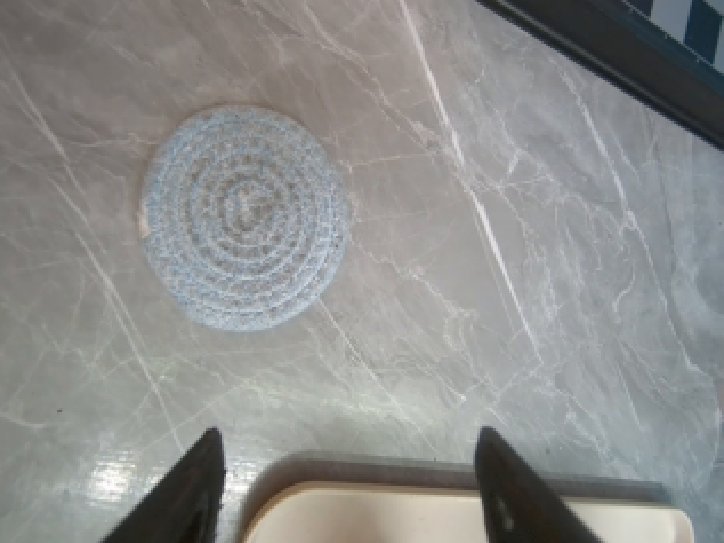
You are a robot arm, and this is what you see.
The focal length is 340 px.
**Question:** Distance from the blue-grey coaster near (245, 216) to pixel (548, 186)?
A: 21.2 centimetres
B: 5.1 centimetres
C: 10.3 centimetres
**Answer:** A

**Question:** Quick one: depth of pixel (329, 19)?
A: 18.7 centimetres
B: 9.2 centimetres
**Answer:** A

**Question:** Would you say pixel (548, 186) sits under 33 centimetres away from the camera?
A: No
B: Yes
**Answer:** B

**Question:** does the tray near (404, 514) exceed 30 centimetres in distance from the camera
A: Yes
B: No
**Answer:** B

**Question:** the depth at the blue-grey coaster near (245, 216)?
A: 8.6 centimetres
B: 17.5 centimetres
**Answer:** B

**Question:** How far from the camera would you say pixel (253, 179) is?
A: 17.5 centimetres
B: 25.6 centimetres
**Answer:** A

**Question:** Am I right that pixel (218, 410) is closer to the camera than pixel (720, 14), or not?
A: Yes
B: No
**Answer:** A

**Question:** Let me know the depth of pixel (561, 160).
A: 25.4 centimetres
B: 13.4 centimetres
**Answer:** A

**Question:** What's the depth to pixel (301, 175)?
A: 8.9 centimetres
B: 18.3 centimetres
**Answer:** B

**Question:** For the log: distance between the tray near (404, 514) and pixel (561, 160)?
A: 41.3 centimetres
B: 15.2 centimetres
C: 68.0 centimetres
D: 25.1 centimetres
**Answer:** D

